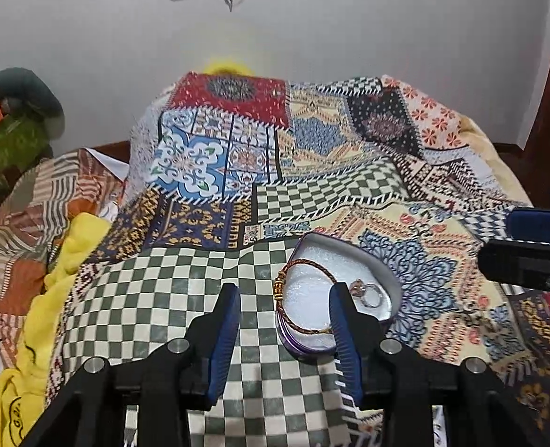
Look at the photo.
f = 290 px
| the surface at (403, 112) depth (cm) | 59.5 |
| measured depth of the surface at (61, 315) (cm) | 26.0 |
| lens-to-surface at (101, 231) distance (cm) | 41.1 |
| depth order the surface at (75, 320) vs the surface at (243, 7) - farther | surface at (243, 7) |
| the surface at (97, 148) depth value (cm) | 75.0 |
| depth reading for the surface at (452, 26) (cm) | 104.8 |
